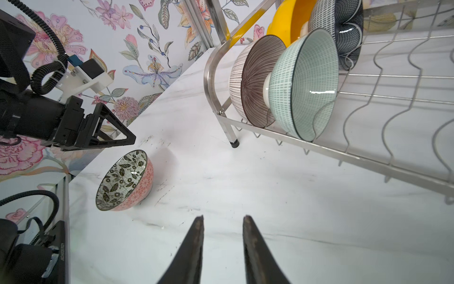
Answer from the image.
[request] which object is closer to the fingertips, the yellow bowl near (292,15) or the pale green bowl near (305,74)? just the name please.
[reply] the pale green bowl
[request] Identify the direction, left or right, in which the dish rack near (364,99) must move to be horizontally centred in the picture.
[reply] left
[request] To bring the dish rack near (364,99) over to the yellow bowl near (292,15), does the robot need to move it down or up in the image?
[reply] up
